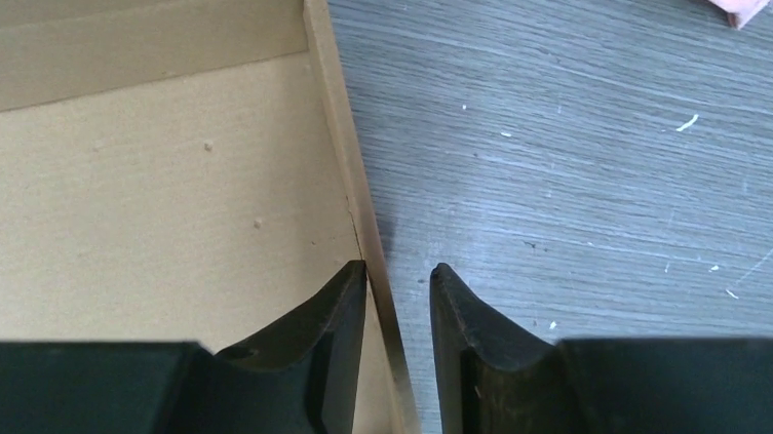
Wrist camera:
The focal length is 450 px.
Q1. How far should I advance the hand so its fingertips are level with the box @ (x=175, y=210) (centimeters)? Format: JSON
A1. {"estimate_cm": 3.3}

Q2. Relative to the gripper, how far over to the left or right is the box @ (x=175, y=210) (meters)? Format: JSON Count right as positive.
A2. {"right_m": -0.087}

